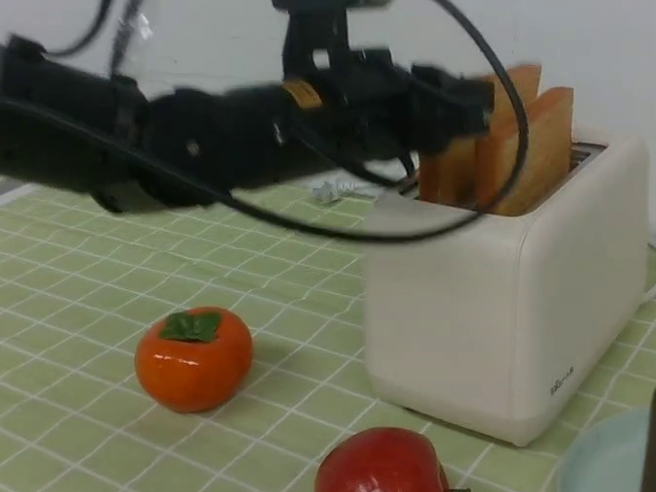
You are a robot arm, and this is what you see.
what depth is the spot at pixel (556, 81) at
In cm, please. Estimated at 82.9cm.
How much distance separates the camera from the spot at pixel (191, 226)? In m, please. The camera is 1.008m from the spot at pixel (191, 226).
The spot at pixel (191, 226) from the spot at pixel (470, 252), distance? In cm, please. Straight line: 54.0cm.
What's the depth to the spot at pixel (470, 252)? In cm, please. The spot at pixel (470, 252) sits about 52.6cm away.
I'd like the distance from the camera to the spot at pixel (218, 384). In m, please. Close to 0.650m.
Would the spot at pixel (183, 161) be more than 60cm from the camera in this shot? nope
